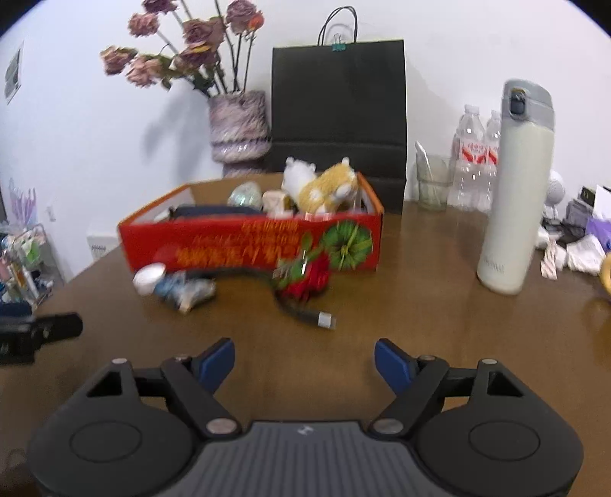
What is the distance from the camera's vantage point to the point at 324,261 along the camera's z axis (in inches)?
10.56

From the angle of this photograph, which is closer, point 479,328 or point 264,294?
point 479,328

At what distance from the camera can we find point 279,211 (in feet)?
1.515

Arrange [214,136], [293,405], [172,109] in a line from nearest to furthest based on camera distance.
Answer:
[293,405]
[214,136]
[172,109]

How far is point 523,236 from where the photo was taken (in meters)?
0.229

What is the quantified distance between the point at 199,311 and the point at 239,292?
0.153 ft

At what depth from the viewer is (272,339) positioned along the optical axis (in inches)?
9.08

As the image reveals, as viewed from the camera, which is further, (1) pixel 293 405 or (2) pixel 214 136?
(2) pixel 214 136

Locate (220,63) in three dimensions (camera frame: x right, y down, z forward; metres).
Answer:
(-0.170, -0.419, 0.428)

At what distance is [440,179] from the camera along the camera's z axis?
0.478 metres

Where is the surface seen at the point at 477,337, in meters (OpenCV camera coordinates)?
(0.150, 0.054, 0.214)

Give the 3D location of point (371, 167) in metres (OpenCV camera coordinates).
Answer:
(0.114, -0.190, 0.466)

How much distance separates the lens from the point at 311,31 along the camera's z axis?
438 mm

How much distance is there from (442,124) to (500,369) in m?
0.570

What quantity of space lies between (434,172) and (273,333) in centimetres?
44.0

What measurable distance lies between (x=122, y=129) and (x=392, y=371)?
3.238ft

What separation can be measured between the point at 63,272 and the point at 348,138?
173.0 centimetres

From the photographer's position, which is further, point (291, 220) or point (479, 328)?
point (291, 220)

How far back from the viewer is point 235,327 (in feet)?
0.799

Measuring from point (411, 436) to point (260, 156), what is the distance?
0.558 meters

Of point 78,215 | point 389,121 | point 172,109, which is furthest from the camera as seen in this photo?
point 78,215

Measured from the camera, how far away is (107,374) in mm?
70

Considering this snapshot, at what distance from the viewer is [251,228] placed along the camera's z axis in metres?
0.288
